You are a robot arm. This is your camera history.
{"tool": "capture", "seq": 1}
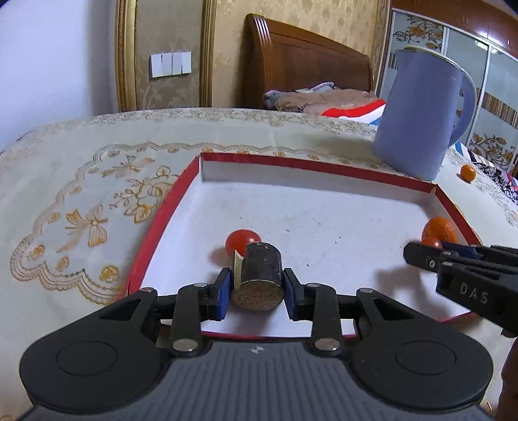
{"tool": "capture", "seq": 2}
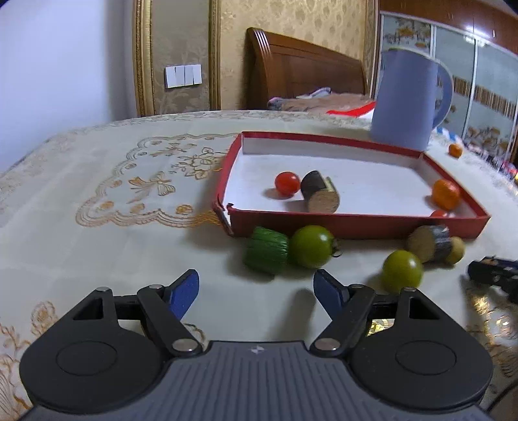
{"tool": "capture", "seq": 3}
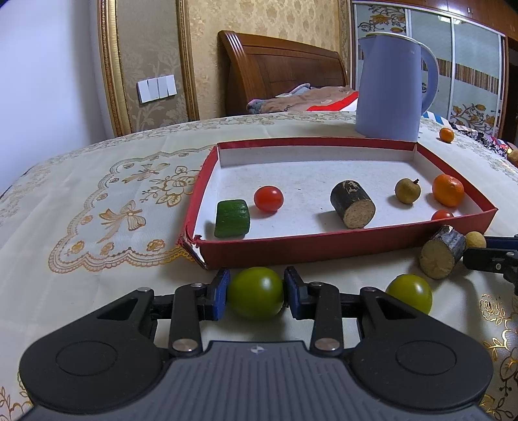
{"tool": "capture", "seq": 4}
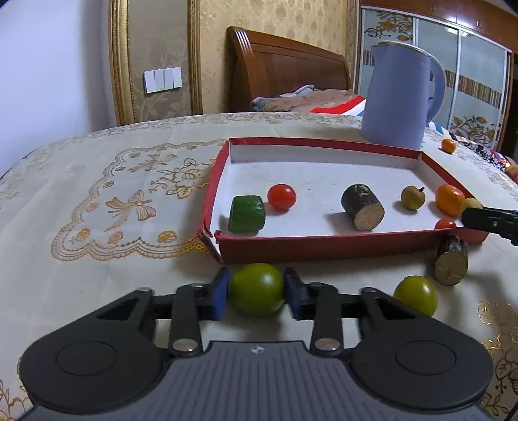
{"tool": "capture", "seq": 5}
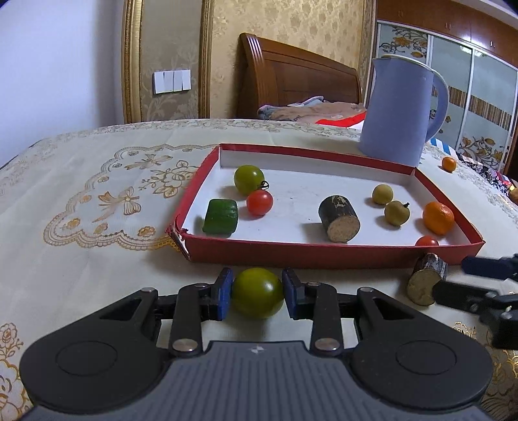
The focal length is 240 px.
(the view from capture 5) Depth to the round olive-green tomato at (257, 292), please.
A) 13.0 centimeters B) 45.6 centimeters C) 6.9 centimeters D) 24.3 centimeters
A
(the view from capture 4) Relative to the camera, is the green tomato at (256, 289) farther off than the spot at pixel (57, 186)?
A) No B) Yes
A
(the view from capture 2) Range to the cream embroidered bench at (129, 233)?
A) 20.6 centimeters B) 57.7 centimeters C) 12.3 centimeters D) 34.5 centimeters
A
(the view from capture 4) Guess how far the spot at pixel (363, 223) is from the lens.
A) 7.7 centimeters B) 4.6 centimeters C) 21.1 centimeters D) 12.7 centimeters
C
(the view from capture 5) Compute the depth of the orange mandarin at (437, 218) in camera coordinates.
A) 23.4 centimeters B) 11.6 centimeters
A
